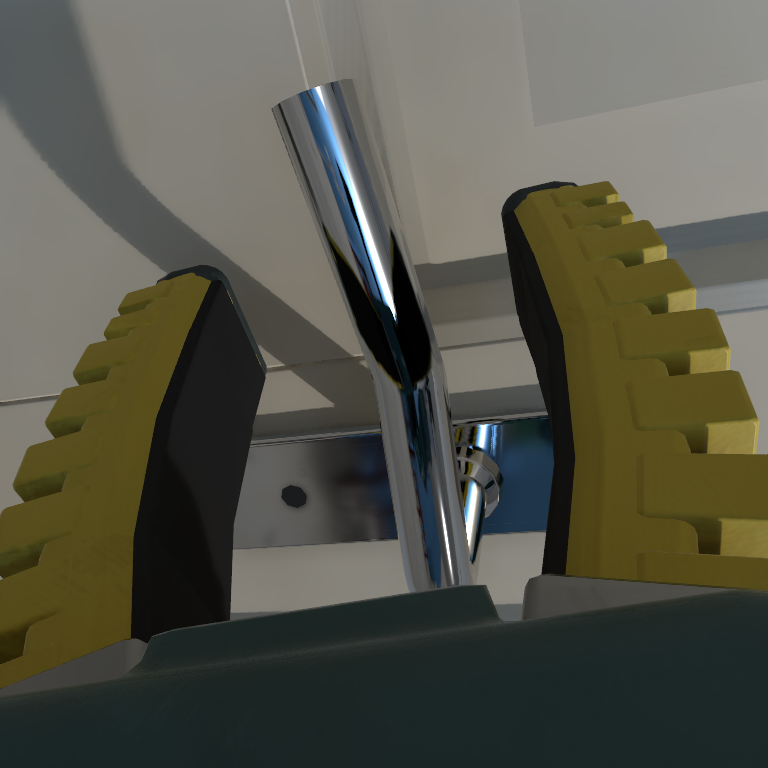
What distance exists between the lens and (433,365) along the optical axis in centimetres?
13.7

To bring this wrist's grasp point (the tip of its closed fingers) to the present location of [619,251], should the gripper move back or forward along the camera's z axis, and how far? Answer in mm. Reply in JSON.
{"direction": "back", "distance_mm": 36}

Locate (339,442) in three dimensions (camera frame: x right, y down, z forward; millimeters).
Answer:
(-14, 18, 215)

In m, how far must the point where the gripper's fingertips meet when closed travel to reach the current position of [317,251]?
0.06

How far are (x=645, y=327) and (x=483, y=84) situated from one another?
11.2cm

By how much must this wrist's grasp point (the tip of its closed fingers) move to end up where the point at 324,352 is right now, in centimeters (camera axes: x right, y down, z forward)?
(-1.6, 0.7, 7.0)

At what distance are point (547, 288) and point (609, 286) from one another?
11 mm

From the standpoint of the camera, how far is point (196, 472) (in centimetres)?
10.8

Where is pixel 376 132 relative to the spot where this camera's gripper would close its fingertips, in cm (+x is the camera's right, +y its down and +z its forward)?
(0.0, -5.2, 5.0)

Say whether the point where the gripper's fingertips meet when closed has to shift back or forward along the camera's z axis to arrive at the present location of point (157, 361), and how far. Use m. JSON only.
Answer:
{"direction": "back", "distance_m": 0.026}

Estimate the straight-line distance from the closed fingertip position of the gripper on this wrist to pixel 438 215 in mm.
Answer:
67

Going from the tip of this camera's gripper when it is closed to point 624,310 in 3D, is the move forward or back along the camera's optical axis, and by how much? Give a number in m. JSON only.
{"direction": "back", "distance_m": 0.047}

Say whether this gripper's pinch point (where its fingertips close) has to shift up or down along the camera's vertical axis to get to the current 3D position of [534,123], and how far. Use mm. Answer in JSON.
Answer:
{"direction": "up", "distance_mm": 49}

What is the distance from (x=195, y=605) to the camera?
0.299 ft

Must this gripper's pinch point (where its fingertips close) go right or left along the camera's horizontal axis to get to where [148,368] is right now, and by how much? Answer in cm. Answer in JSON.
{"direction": "left", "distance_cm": 3.6}

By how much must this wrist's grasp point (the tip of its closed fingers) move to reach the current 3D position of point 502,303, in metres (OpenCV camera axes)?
(0.036, -0.007, 0.059)

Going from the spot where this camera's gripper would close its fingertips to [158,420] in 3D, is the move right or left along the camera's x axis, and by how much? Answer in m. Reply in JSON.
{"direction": "left", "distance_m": 0.032}

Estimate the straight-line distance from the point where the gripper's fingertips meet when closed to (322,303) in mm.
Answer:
66

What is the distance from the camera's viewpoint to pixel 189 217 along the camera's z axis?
199mm
